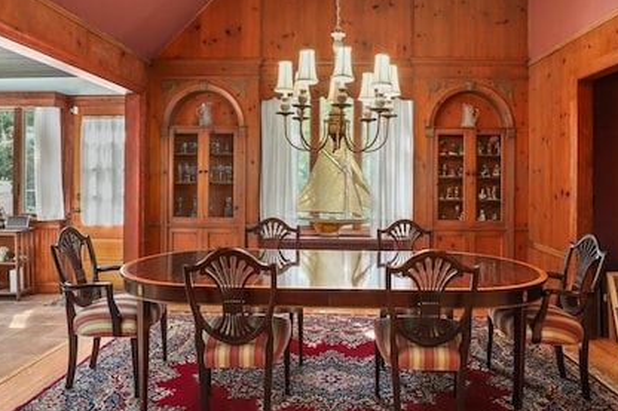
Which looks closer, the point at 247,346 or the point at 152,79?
the point at 247,346

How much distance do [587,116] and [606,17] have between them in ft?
2.65

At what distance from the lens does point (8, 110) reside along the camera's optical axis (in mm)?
5661

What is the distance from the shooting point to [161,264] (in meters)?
3.10

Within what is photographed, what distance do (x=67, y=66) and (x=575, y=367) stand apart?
433 cm

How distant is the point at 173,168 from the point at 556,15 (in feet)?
13.6

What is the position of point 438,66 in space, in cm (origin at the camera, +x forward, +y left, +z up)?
(505, -139, 149)

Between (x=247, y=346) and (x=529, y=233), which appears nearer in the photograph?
(x=247, y=346)

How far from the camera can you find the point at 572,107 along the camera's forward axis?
3982mm

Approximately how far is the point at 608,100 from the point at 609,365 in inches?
84.6

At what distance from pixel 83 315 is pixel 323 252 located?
159 centimetres

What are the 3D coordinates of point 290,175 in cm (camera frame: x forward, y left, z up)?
(526, 19, 33)

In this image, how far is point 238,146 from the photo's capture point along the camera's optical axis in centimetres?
525

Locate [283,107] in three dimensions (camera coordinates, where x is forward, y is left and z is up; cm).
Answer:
(306, 16, 62)

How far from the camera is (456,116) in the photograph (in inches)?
204

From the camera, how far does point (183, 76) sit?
527cm

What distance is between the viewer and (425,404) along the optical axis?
280 centimetres

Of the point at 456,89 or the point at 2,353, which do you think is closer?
the point at 2,353

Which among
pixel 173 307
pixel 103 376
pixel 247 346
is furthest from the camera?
pixel 173 307

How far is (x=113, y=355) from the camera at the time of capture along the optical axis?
359 centimetres

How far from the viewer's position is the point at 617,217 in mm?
4060

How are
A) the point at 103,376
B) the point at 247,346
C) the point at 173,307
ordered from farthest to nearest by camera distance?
the point at 173,307
the point at 103,376
the point at 247,346

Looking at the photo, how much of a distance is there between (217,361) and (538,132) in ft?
12.7
